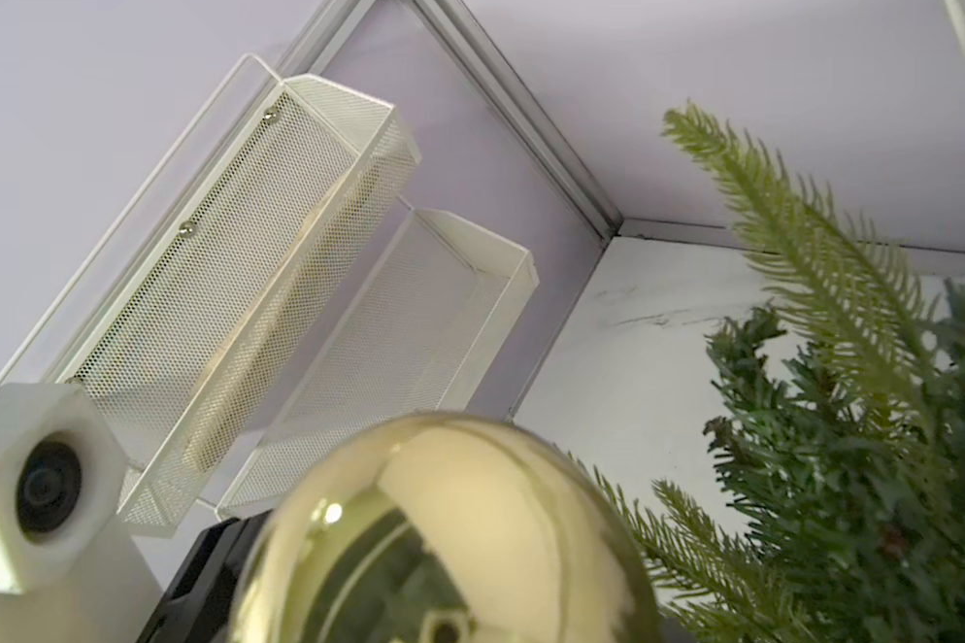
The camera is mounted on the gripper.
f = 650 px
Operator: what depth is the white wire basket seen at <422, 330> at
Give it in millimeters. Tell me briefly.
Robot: Maybe 649 mm.
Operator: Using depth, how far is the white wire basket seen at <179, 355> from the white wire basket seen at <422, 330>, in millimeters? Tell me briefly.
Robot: 227 mm
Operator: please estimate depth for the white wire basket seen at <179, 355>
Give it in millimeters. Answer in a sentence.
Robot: I'd estimate 536 mm.
